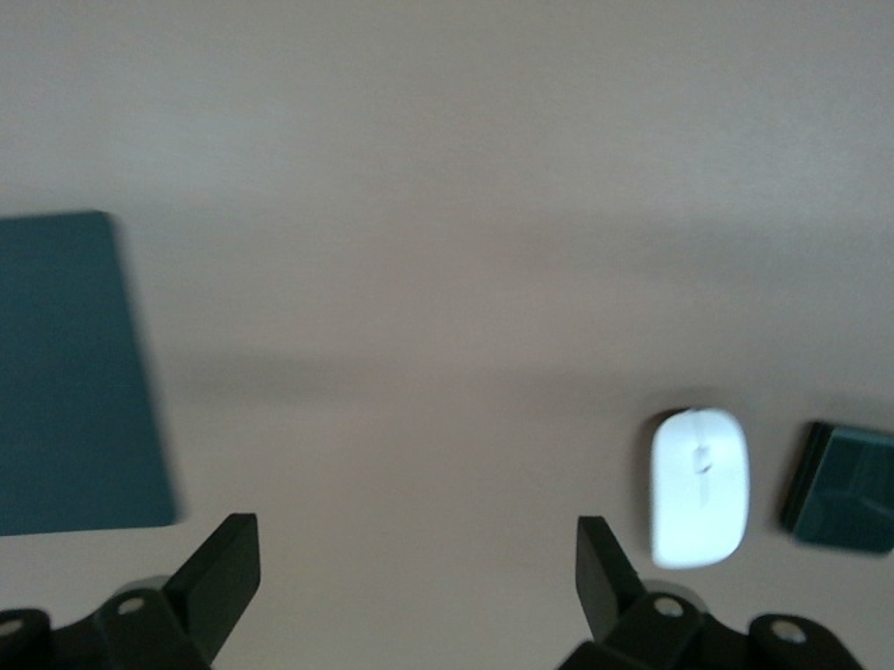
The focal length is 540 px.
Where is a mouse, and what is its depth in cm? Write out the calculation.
Location: (699, 486)
Opposite edges: (651, 488), (749, 488)
Apparent span = 749 - 651 = 98 px
Actual span ≈ 5.9 cm
Distance = focal length × actual span / apparent span = 540 × 5.9 / 98 = 32.5 cm
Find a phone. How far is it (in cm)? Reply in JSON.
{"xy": [838, 489], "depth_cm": 34.7}
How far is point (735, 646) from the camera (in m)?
0.100
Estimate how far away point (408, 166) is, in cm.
30.5
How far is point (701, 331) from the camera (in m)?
0.331
